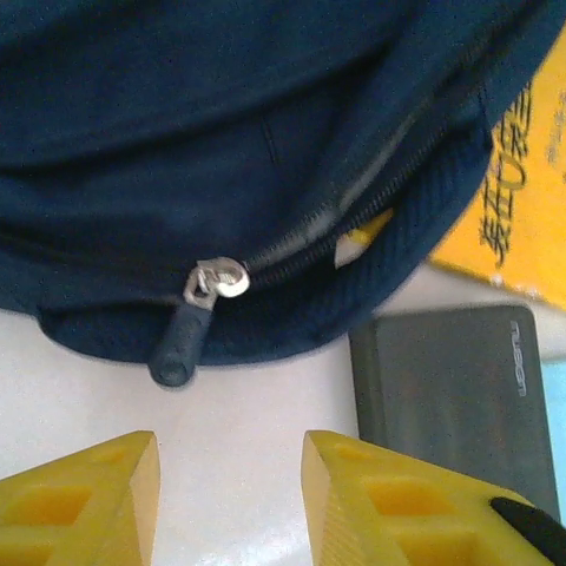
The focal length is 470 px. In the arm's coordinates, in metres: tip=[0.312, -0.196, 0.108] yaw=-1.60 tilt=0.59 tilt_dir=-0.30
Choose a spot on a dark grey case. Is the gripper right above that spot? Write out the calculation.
Dark grey case: pixel (459, 389)
Where the gripper would land: (192, 399)
Offset right in the picture ~ 0.099 m
Offset up in the picture ~ 0.003 m
Picture right, in the arm's axes = (cos(yaw), sin(yaw)) = (cos(-1.60), sin(-1.60)) = (-0.029, -1.000)
Picture up, in the arm's axes = (-sin(yaw), cos(yaw)) = (1.000, -0.029)
Move = offset right * picture right + offset up * picture up = 0.099 * (-0.029, -1.000) + 0.003 * (1.000, -0.029) = (0.000, -0.099) m
Target = tip + move = (0.312, -0.196) + (0.000, -0.099) = (0.312, -0.295) m
Length of the move = sqrt(0.000**2 + (-0.099)**2) = 0.099 m
Lined up (within 0.02 m)? 0.099 >= 0.02, so no
